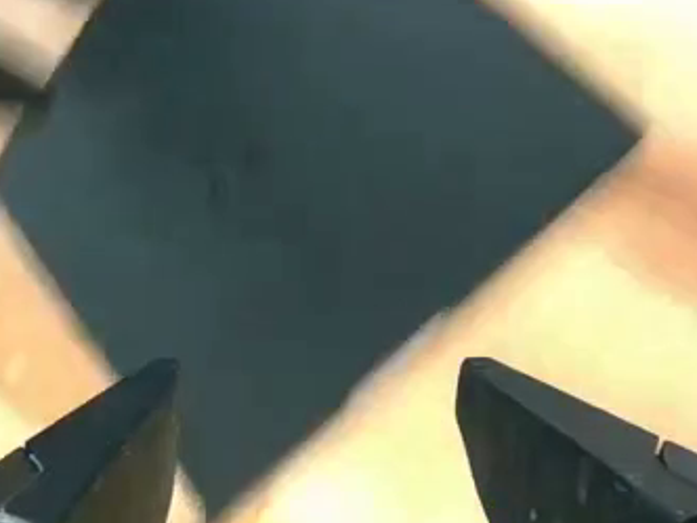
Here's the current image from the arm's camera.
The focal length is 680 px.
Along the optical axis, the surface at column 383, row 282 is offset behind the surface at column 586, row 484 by 0.080m.
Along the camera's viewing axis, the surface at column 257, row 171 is 0.168m out.
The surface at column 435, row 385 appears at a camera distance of 0.148m.
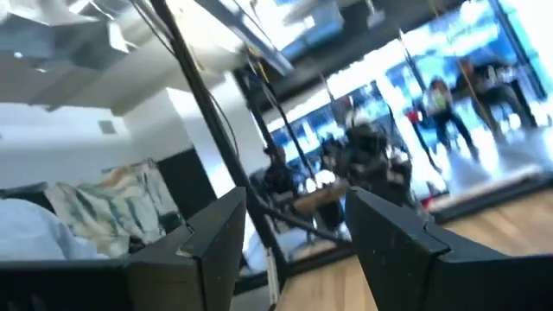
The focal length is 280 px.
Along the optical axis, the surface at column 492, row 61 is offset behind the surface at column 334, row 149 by 3.154m.
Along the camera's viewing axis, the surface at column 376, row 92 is 4.203m out.
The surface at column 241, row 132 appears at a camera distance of 3.882m.
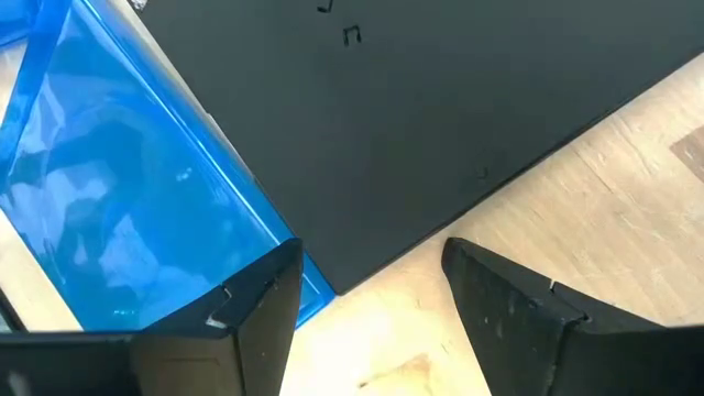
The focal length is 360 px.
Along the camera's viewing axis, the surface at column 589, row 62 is 0.083m out.
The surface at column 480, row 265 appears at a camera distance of 0.086m.
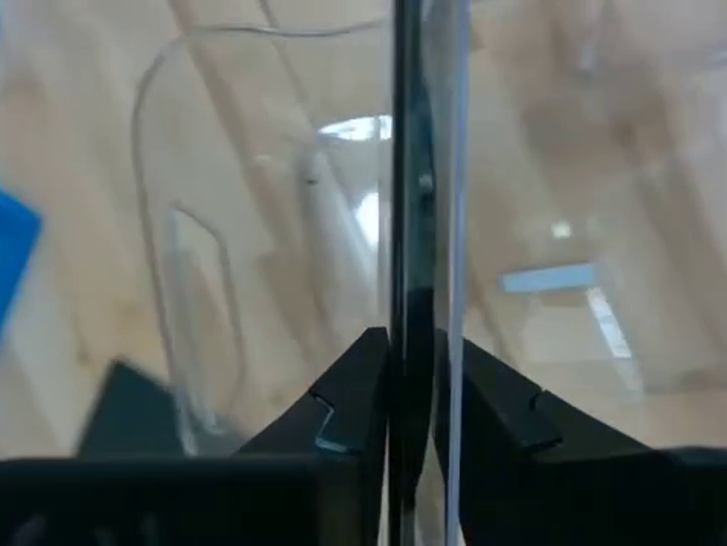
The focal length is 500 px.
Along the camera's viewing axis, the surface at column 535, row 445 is 0.059m out.
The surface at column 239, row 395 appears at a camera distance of 0.277m.
